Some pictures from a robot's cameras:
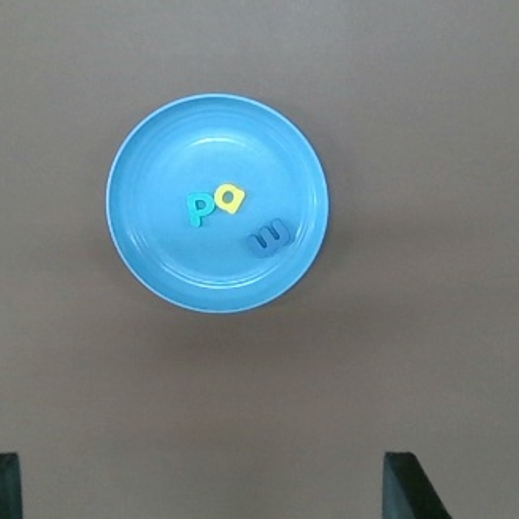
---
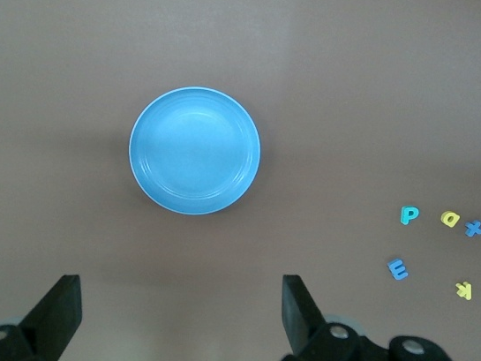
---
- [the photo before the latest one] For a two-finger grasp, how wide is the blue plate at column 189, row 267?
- roughly 19.9 cm
